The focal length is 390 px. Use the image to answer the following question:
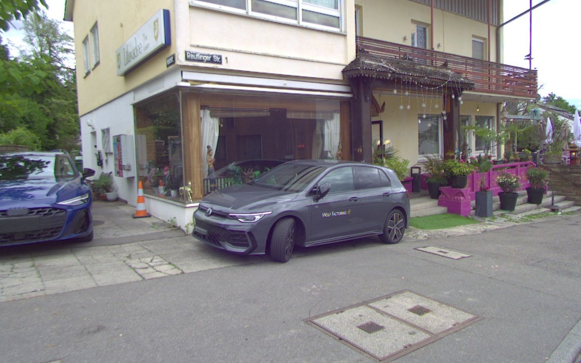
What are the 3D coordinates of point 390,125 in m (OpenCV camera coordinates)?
(3.20, -1.73, 12.62)

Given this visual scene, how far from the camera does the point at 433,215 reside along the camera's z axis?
10.6 m

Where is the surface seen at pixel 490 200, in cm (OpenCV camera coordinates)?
(576, 53, 1151)

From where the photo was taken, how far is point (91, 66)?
13074mm

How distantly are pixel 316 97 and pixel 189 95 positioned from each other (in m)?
3.00

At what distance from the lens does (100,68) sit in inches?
470

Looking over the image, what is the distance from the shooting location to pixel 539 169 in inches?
532

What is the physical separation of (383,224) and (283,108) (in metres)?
3.32

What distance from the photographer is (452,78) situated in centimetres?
1075

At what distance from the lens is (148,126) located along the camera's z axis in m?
9.55

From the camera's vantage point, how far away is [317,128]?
34.5 ft

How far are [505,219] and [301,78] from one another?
697cm

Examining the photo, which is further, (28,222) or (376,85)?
(376,85)

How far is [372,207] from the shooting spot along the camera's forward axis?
266 inches

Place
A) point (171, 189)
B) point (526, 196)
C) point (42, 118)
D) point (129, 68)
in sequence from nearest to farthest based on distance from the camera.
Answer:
point (171, 189) < point (129, 68) < point (526, 196) < point (42, 118)

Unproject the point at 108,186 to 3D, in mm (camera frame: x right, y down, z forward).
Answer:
(-5259, 143, 11197)

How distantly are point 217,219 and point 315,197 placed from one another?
59.3 inches

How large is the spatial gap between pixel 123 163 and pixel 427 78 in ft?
26.2

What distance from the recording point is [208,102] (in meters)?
7.59

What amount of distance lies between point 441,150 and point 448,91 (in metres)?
1.70

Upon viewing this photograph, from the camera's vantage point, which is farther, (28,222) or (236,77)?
(236,77)

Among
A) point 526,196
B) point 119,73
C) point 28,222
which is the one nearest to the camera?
point 28,222

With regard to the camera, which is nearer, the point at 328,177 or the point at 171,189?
the point at 328,177
